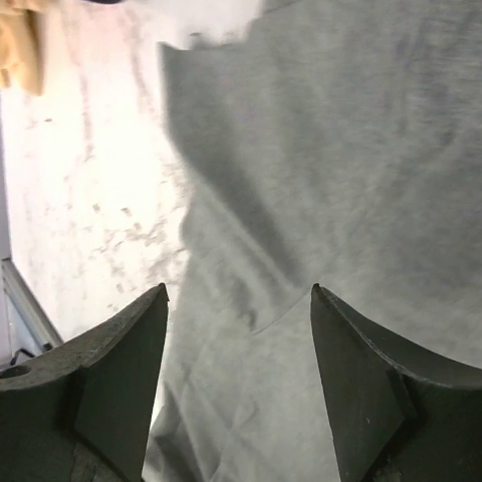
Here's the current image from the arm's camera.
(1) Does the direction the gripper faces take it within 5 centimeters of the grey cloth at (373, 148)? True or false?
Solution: False
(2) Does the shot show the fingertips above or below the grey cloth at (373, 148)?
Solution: Below
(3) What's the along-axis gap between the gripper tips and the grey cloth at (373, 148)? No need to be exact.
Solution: 7 centimeters
